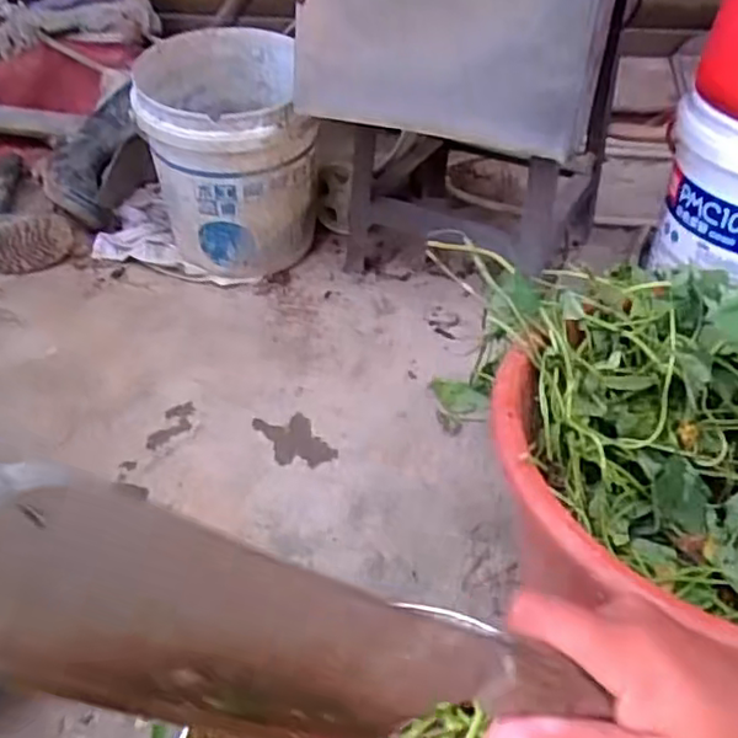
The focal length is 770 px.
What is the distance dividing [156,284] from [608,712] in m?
1.075

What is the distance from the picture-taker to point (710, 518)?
0.902 m

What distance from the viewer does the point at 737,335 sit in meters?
0.791

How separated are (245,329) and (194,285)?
0.124m

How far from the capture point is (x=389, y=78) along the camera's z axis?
970 millimetres

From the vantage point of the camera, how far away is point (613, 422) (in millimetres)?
890

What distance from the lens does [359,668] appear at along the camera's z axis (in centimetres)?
24.4

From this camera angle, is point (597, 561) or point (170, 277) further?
point (170, 277)

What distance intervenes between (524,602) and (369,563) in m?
0.629

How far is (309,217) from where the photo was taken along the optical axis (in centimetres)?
124.1

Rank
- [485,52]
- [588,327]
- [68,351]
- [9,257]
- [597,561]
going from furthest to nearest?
[9,257] > [68,351] > [485,52] > [588,327] > [597,561]

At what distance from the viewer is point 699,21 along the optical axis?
6.064 feet

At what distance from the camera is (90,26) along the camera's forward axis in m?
1.446

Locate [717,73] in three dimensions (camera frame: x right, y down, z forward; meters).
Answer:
(0.452, -0.383, 0.997)

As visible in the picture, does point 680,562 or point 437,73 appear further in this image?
point 437,73

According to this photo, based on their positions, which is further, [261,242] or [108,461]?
[261,242]

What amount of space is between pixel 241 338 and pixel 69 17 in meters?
0.762

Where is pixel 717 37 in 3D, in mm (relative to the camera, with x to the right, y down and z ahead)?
(454, -432, 1002)

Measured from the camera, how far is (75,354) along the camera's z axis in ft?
3.598

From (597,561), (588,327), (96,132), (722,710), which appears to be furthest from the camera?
(96,132)

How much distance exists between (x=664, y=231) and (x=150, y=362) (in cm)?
79.2

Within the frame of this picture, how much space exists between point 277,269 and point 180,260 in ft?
0.525

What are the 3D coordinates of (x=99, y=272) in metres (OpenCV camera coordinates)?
(-0.438, -0.157, 1.247)
